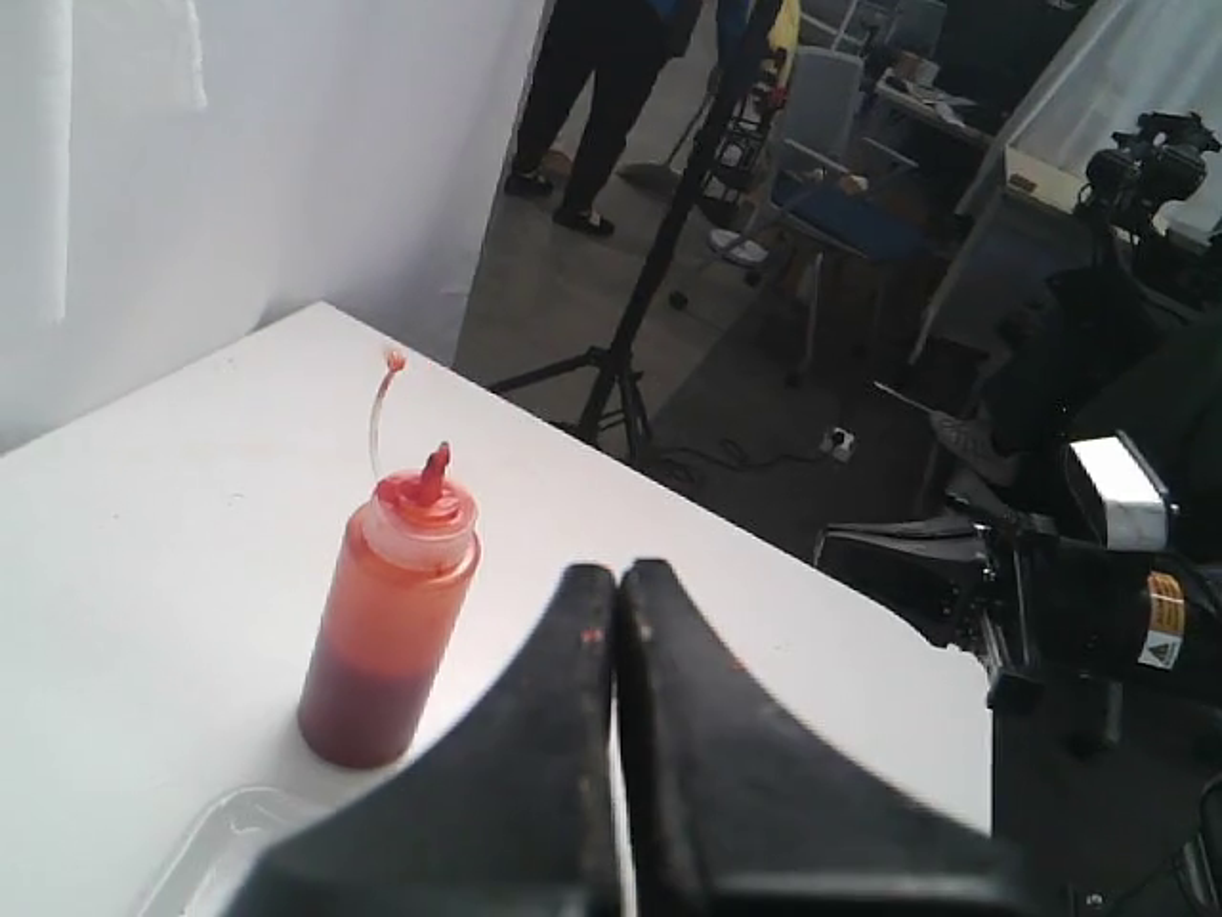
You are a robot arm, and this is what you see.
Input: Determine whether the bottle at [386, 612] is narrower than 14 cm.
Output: yes
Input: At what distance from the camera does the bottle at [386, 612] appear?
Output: approximately 46.8 cm
